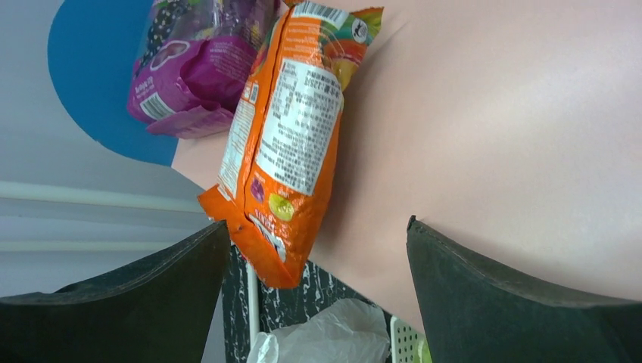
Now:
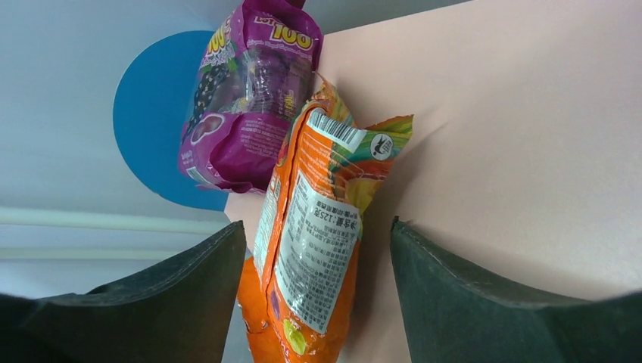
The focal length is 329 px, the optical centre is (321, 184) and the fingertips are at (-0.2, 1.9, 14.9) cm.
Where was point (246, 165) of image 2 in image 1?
[214, 85]
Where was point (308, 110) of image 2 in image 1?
[291, 8]
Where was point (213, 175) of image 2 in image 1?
[182, 93]
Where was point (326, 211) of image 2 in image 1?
[315, 79]
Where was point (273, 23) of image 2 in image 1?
out of view
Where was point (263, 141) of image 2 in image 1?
[232, 62]
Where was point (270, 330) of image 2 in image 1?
[246, 230]
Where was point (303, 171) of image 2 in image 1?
[290, 55]
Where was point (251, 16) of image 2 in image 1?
out of view
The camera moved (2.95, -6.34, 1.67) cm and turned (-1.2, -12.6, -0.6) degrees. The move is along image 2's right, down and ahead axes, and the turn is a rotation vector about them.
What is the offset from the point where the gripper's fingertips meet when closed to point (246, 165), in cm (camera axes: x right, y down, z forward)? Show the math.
Match in image 1: (214, 85)
Lens distortion: small
With the camera's turn undone = (214, 85) rotated by (1.2, 12.6, 0.6) degrees = (290, 81)
Shift in y = 81 − 165 = -84 px
Pixels from centre = 81 − 184 = -103 px
Depth = (focal length × move down − pixels from centre × move ahead) / shift = (329 × (-6.34) − (-103) × 1.67) / (-84) = (-2085.86 − (-172.01)) / (-84) = -1913.85 / (-84) = 22.8 cm
Right of the camera = (x − centre x) × depth / focal length = (246 − 321) × 22.8 / 329 = -5.2 cm
Down from the camera = (y − centre y) × depth / focal length = (165 − 184) × 22.8 / 329 = -1.3 cm
Offset = (right, down, depth) − fingertips = (-5.2, -1.3, 22.8) − (-0.2, 1.9, 14.9) = (-5.0, -3.2, 7.9) cm
Would the fingertips close on that exact spot? no
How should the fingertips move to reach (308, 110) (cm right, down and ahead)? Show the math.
Match in image 1: (291, 8)
Lens distortion: small
With the camera's turn undone = (291, 8) rotated by (1.2, 12.6, 0.6) degrees = (366, -2)
Shift in y = -2 − 110 = -112 px
Pixels from centre = -2 − 184 = -186 px
Depth = (focal length × move down − pixels from centre × move ahead) / shift = (329 × (-6.34) − (-186) × 1.67) / (-112) = (-2085.86 − (-310.62)) / (-112) = -1775.24 / (-112) = 15.9 cm
Right of the camera = (x − centre x) × depth / focal length = (308 − 321) × 15.9 / 329 = -0.6 cm
Down from the camera = (y − centre y) × depth / focal length = (110 − 184) × 15.9 / 329 = -3.6 cm
Offset = (right, down, depth) − fingertips = (-0.6, -3.6, 15.9) − (-0.2, 1.9, 14.9) = (-0.4, -5.5, 1.0) cm
Would the fingertips close on that exact spot? no
